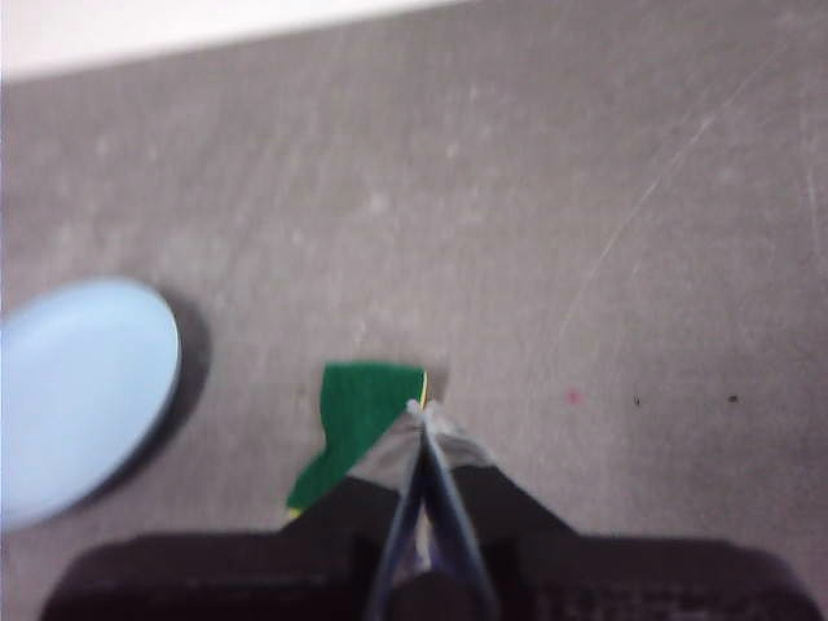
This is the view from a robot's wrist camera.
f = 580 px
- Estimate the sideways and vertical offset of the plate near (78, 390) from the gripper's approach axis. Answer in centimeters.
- Shift 26.2 cm left and 14.6 cm down.
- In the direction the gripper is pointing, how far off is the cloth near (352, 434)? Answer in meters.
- 0.180 m.
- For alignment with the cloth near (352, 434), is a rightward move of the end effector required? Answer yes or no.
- no
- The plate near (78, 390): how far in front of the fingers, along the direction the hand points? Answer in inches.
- Roughly 11.0 in.
